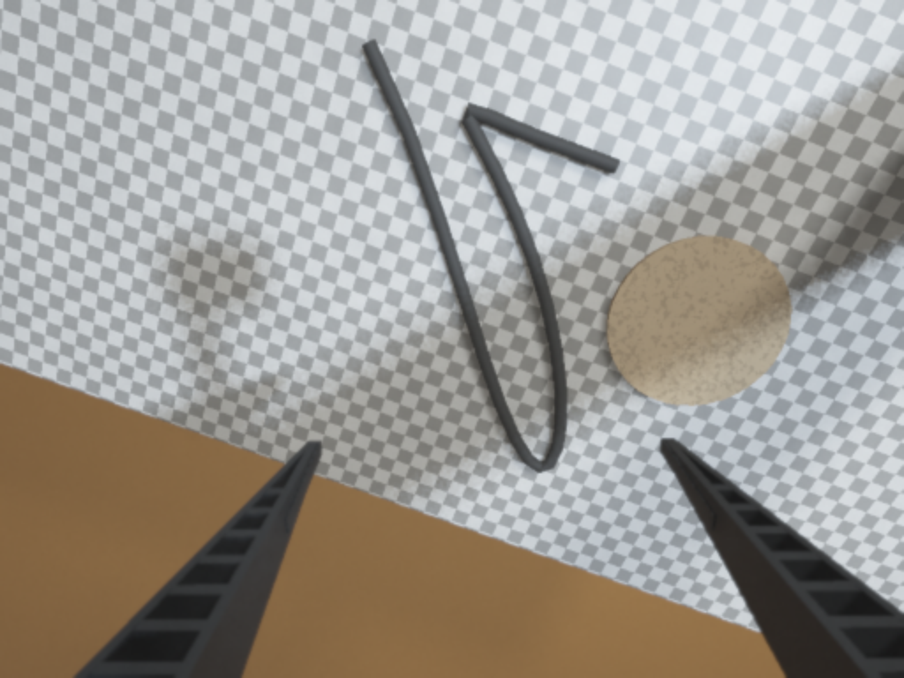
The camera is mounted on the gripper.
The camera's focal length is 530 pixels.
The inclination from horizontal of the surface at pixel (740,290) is 0°.
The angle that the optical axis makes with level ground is 71°.
